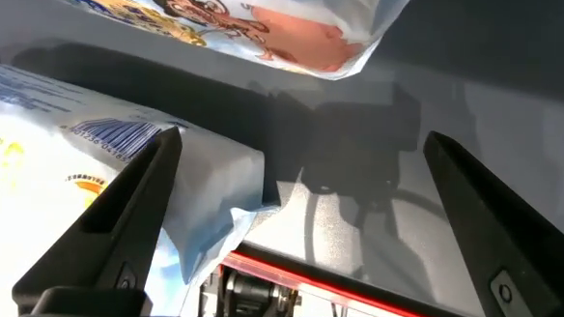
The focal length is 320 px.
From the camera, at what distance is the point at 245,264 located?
0.741 feet

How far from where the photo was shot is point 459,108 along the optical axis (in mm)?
177

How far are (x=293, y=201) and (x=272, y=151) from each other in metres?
0.036

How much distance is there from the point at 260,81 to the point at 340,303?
6.05 inches

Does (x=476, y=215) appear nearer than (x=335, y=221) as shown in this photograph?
Yes

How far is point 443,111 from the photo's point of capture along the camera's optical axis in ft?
0.586

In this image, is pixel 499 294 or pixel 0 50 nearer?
pixel 499 294

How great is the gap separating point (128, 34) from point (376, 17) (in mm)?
203

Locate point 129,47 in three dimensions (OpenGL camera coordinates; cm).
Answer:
(-11.2, 8.1, -23.0)

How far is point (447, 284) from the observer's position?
19.2 cm

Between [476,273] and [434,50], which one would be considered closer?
[476,273]

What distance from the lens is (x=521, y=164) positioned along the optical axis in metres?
0.174

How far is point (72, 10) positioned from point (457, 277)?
0.329 metres

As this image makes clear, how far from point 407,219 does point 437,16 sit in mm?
116

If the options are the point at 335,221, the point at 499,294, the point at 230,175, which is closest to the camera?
the point at 499,294

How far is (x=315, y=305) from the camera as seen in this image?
0.221 meters

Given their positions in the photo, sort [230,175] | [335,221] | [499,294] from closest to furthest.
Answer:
1. [499,294]
2. [230,175]
3. [335,221]

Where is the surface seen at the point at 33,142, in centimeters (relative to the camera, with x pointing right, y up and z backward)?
(-10.7, 0.7, -13.5)

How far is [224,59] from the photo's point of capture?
0.683 ft

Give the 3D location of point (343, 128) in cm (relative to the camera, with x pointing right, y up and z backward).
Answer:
(3.6, 1.8, -19.3)

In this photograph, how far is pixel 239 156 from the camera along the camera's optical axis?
162mm

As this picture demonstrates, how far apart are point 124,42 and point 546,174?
0.280 meters

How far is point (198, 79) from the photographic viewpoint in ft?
0.705
